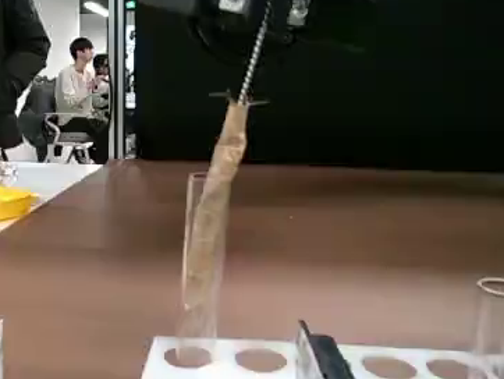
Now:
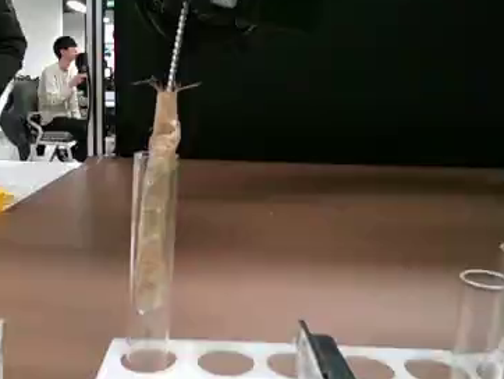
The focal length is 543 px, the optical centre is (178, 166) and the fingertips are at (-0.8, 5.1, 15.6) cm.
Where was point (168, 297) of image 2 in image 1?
[217, 297]
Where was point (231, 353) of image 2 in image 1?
[266, 351]
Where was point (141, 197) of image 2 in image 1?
[197, 202]
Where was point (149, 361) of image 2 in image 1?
[194, 357]
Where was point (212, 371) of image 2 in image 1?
[249, 367]
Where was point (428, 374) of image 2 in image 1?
[448, 372]
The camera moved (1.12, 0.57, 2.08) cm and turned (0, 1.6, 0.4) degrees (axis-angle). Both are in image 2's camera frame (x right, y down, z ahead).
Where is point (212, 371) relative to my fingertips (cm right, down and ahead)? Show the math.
Same point in image 1: (249, 367)
Lens distortion: small
Corrected for the turn = (249, 367) rotated by (0, -1.6, -0.4) degrees = (235, 366)
Parallax in x = 235 - 212 = 23 px
Pixels from centre = 235 - 178 = 57 px
Depth = (focal length × move right - pixels from centre × move ahead) / parallax = (543 × 1.12 - 57 × 2.08) / 23 = (608.16 - 118.56) / 23 = 489.6 / 23 = 21.3 cm
Right of the camera = (x - centre x) × depth / focal length = (212 - 178) × 21.3 / 543 = 1.3 cm
Down from the camera = (y - centre y) × depth / focal length = (371 - 166) × 21.3 / 543 = 8.0 cm
From the fingertips = (right, down, depth) - fingertips = (1.3, 8.0, 21.3) - (-0.8, 5.1, 15.6) = (2.1, 2.9, 5.7) cm
Would closing now pinch that exact spot? no
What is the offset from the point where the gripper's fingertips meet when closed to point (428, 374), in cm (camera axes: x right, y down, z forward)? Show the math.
Same point in image 1: (448, 372)
Lens distortion: small
Corrected for the turn = (448, 372) rotated by (0, -1.6, -0.4) degrees = (431, 367)
Parallax in y = 367 - 374 = -7 px, too small to triangulate
Depth ≈ 21.5 cm
Right of the camera = (x - centre x) × depth / focal length = (428 - 178) × 21.5 / 543 = 9.9 cm
Down from the camera = (y - centre y) × depth / focal length = (374 - 166) × 21.5 / 543 = 8.2 cm
From the fingertips = (right, down, depth) - fingertips = (9.9, 8.2, 21.5) - (-0.8, 5.1, 15.6) = (10.7, 3.1, 5.9) cm
Would closing now pinch that exact spot? no
